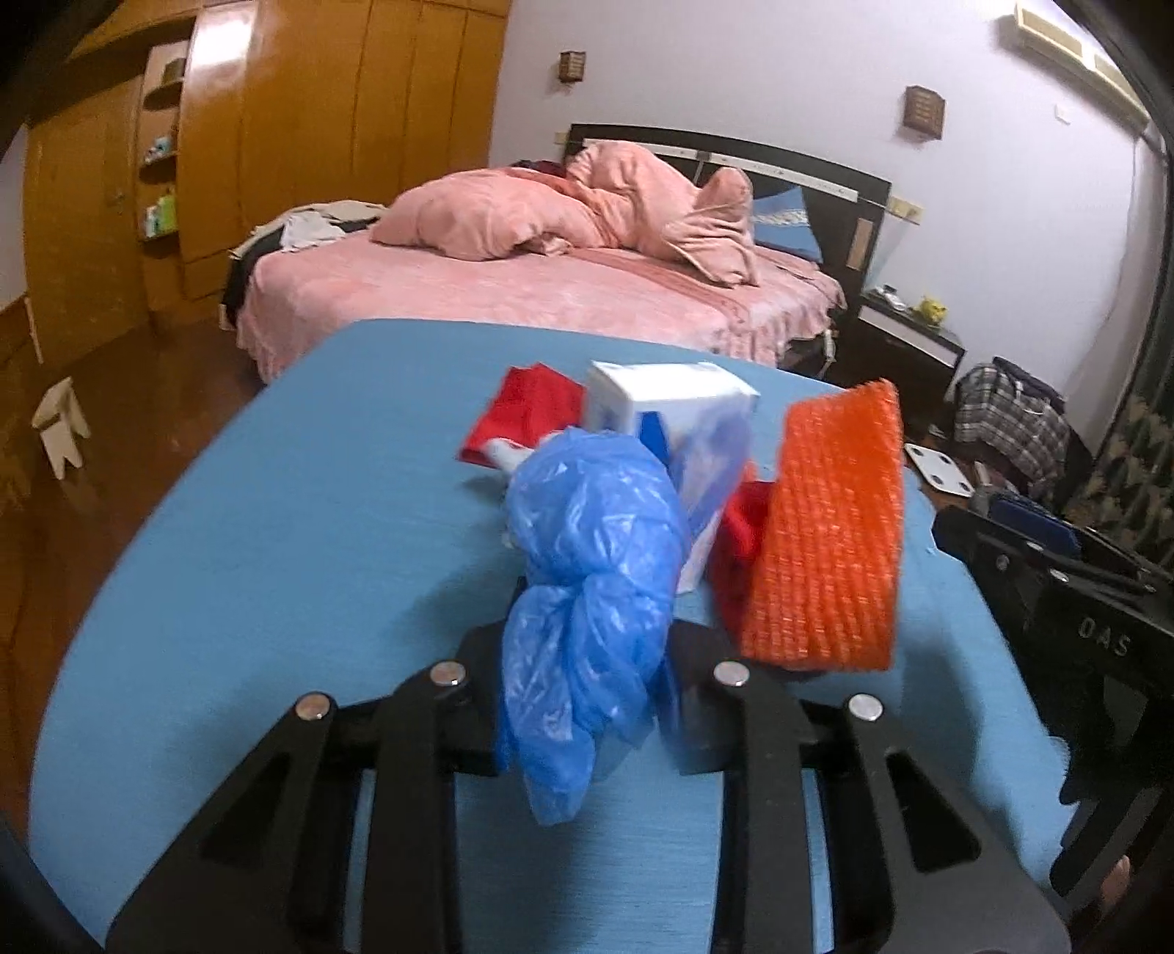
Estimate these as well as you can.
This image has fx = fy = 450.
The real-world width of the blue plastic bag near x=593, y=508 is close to 3.4 centimetres.
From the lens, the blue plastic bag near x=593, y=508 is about 9.9 centimetres away.
